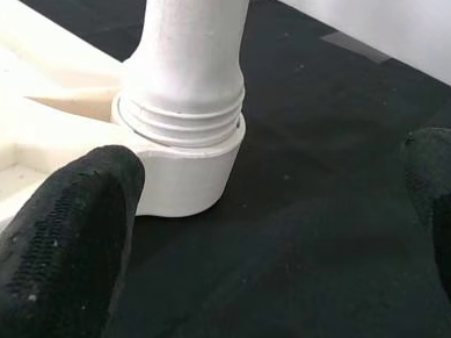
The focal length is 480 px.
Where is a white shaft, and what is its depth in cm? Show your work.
Pixel: (183, 87)
Opposite edges: (141, 39), (239, 49)
Apparent span = √((239 − 141)² + (49 − 39)²) = 99 px
True span ≈ 3.7 cm
Depth = focal length × true span ÷ apparent span = 480 × 3.7 ÷ 99 = 17.9 cm
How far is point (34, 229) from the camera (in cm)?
6.6
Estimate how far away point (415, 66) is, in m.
0.42
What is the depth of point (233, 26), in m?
0.17
